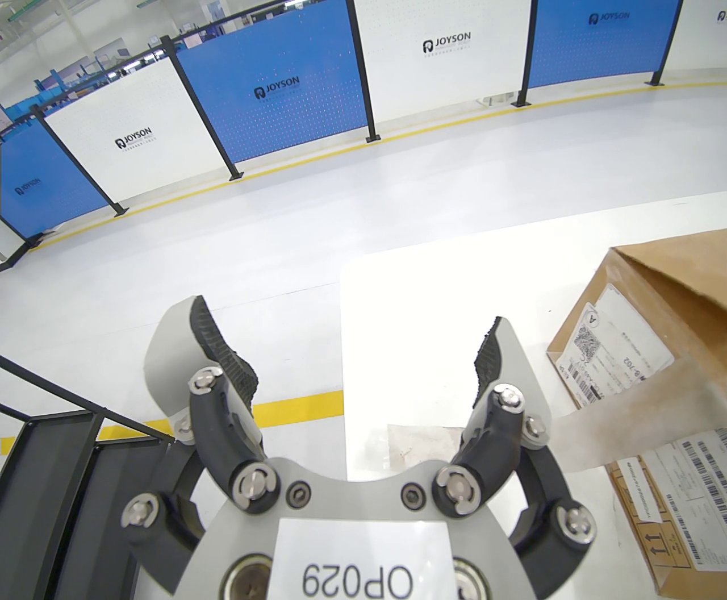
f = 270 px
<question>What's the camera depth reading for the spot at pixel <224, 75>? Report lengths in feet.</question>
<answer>7.0</answer>
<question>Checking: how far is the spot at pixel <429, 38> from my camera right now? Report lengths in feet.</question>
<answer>6.8</answer>
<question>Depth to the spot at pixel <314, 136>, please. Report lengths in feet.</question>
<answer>8.3</answer>
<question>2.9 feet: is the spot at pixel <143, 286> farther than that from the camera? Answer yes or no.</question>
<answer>yes</answer>
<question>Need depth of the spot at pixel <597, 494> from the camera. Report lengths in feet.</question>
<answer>0.8</answer>
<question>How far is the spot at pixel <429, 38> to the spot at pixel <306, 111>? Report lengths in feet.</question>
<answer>3.8</answer>
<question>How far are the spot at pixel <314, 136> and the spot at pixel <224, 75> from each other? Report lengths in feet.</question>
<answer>2.8</answer>
